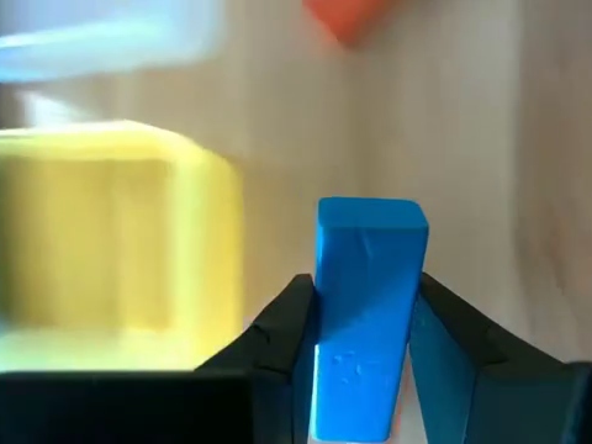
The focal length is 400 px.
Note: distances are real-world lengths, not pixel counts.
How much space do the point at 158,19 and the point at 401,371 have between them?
0.237 meters

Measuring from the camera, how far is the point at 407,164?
0.191 meters

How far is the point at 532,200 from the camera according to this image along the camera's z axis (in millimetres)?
172

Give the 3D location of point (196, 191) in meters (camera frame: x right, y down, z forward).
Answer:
(-0.056, -0.017, 0.234)

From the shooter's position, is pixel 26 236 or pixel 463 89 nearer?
pixel 463 89

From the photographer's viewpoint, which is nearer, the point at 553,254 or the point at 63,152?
the point at 553,254

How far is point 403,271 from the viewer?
82 mm

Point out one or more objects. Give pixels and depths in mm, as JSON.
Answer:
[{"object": "blue bar block", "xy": [371, 284], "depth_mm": 83}]

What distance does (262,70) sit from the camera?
8.52 inches

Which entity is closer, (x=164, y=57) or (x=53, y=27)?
(x=164, y=57)

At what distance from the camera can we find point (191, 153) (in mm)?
233

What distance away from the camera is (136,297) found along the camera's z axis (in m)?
0.253

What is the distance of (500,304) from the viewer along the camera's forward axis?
17.9 centimetres

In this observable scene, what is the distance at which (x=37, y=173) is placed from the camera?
0.274m

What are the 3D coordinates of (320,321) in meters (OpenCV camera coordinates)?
(0.005, 0.019, 0.077)

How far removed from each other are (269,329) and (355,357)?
1.09 inches

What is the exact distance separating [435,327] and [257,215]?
0.518 feet

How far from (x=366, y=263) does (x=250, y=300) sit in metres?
0.152
